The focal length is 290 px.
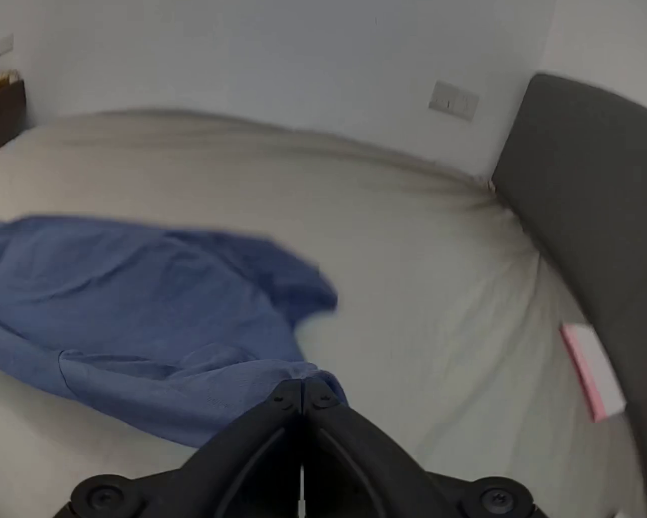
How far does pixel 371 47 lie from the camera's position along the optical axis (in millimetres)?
755

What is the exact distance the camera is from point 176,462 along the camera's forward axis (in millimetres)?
179

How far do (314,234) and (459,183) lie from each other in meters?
0.651

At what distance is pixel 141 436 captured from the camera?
188 mm

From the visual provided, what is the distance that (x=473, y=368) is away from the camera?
32.7 cm

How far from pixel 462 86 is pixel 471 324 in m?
0.847

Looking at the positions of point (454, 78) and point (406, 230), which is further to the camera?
point (454, 78)

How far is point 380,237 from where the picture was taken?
0.507 metres

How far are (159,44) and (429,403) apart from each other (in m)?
1.264

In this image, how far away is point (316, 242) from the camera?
454 millimetres

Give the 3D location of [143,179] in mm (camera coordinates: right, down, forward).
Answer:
(-372, -169, 500)

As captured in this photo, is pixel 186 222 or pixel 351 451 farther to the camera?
pixel 186 222

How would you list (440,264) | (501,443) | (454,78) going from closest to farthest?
(501,443) < (440,264) < (454,78)

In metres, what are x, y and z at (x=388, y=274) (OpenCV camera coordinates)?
(0.100, 0.024, 0.434)

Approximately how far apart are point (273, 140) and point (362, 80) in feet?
1.246

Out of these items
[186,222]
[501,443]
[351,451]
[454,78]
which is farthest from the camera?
[454,78]

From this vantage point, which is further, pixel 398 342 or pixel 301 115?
pixel 301 115

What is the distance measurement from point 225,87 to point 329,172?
563mm

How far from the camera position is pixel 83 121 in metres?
0.728

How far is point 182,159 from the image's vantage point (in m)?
0.591

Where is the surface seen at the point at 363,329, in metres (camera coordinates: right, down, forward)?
(0.051, 0.087, 0.344)

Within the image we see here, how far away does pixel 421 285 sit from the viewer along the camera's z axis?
1.417ft

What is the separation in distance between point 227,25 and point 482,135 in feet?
3.221
